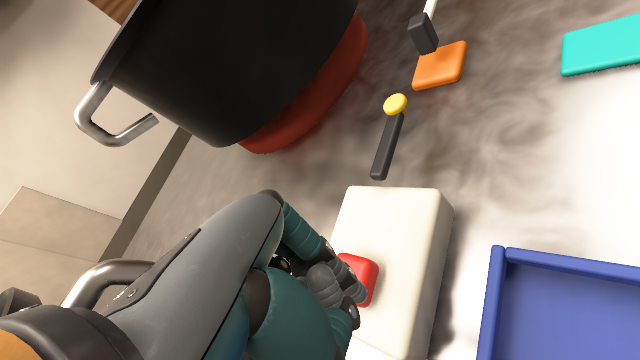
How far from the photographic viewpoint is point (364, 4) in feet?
2.26

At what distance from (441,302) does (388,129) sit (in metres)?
0.19

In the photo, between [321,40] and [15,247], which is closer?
[321,40]

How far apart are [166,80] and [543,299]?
0.53 metres

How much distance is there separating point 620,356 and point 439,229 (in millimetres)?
137

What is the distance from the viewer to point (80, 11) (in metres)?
1.02

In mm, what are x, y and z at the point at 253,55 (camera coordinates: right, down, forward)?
(-102, -191, 419)

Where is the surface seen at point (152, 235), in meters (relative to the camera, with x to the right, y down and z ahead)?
(-0.540, 0.179, 0.882)

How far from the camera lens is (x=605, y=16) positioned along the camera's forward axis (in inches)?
11.78

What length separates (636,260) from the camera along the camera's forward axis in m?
0.20

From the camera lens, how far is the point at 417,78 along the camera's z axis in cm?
41.2

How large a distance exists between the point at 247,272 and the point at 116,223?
51.09 inches

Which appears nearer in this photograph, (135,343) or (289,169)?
(135,343)

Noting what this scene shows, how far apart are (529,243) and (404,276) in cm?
11.7

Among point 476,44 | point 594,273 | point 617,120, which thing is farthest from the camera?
point 476,44

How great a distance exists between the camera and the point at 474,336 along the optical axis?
0.24 m

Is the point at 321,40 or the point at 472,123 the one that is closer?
the point at 472,123

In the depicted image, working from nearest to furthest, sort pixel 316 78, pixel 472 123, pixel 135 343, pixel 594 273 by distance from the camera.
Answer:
1. pixel 135 343
2. pixel 594 273
3. pixel 472 123
4. pixel 316 78

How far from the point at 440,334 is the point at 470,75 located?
1.075 ft

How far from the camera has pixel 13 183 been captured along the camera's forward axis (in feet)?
2.99

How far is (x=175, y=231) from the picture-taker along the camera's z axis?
0.78 meters

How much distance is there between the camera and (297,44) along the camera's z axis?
1.431 feet

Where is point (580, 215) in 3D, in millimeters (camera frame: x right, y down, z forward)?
(223, 30, 235)
